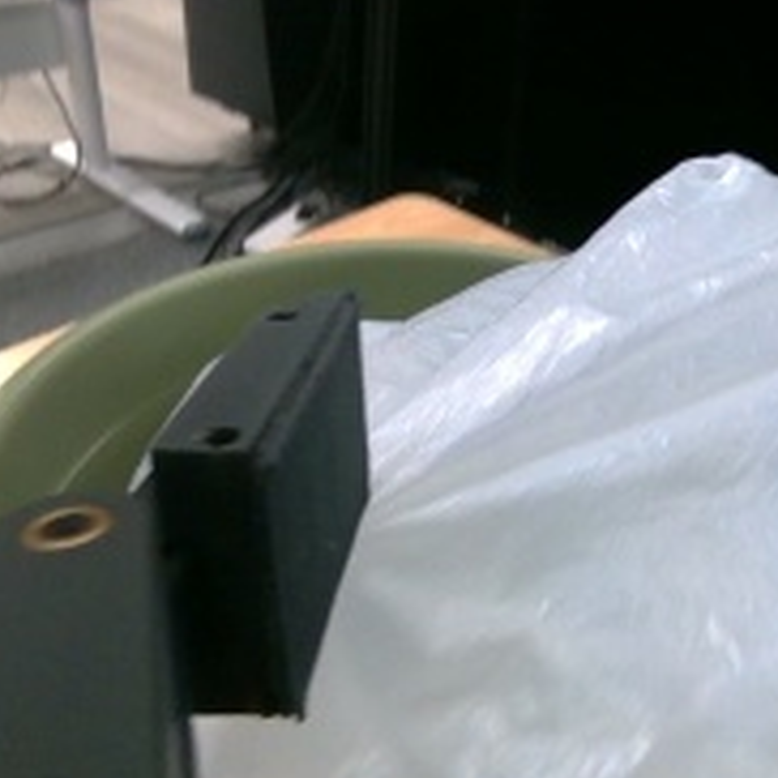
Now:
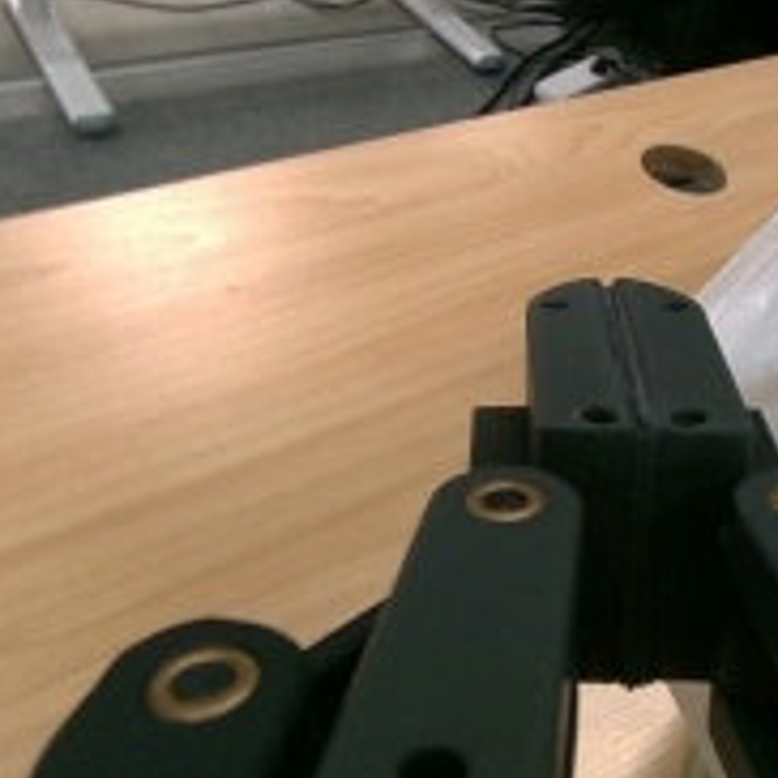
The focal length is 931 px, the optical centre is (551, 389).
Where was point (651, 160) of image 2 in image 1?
hidden
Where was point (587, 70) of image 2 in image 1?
[293, 218]
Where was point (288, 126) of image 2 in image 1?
out of view
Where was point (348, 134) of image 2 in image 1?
[54, 325]
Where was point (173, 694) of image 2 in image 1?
on the gripper
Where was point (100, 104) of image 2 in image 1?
out of view
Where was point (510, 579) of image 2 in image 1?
on the gripper
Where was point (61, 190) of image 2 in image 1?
out of view
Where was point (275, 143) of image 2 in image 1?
out of view
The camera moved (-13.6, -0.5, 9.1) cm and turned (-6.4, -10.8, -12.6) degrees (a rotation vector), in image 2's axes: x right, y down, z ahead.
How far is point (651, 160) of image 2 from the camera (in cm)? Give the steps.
In image 1: hidden, so can't triangulate
Estimated depth ≈ 51.7 cm
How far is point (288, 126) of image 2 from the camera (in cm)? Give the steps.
In image 1: out of view, so can't triangulate
Estimated depth ≈ 160.7 cm
